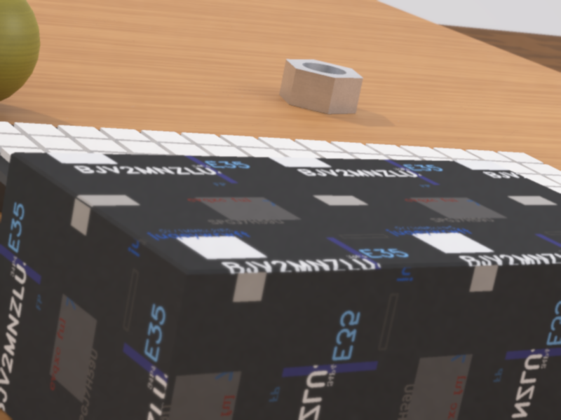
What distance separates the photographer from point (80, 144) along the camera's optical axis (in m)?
0.657

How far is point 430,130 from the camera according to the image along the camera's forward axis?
89.6 centimetres

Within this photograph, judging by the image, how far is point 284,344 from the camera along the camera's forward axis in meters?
0.386

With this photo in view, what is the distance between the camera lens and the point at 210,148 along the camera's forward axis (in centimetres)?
69.0

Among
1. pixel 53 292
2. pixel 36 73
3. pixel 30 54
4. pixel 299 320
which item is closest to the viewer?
pixel 299 320

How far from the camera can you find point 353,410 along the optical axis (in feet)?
1.333

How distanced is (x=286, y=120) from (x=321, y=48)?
0.241 m

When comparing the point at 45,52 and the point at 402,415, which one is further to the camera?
the point at 45,52

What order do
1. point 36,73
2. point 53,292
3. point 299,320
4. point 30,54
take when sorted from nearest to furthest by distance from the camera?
1. point 299,320
2. point 53,292
3. point 30,54
4. point 36,73

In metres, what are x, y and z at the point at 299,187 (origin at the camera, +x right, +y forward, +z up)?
(0.005, 0.452, 0.006)

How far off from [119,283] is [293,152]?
0.329 metres

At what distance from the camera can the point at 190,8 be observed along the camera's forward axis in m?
1.142

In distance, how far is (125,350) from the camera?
38.4 centimetres

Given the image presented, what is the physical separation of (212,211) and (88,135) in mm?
267

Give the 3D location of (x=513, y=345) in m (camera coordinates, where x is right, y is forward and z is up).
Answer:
(0.061, 0.432, -0.036)

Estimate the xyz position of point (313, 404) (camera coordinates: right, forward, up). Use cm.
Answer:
(0.8, 39.8, -4.7)

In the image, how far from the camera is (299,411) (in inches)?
15.59

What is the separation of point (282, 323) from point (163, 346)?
0.099 feet

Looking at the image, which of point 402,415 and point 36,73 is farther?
point 36,73

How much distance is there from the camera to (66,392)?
40.7 centimetres

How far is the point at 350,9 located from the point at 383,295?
903 mm

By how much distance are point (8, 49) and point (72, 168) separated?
1.013ft

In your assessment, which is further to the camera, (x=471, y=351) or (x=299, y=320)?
(x=471, y=351)
